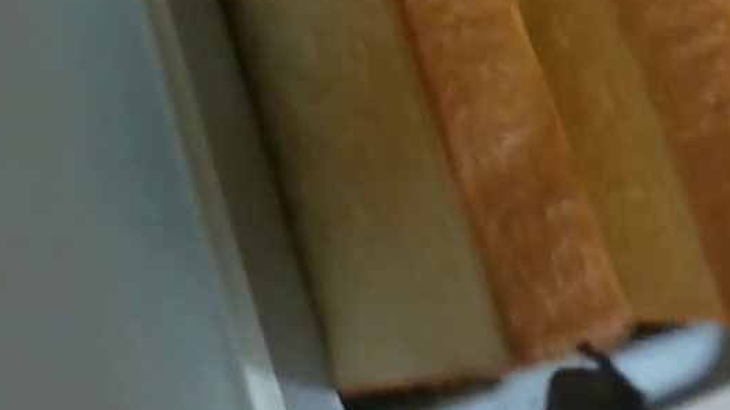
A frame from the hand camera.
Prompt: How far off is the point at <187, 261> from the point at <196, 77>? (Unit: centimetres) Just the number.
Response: 2.4

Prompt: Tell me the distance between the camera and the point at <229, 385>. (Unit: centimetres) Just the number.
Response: 16.3

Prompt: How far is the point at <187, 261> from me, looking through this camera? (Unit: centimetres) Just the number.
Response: 16.4

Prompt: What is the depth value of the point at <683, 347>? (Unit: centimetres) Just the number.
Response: 20.2

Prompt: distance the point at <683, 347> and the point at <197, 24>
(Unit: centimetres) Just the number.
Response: 9.3

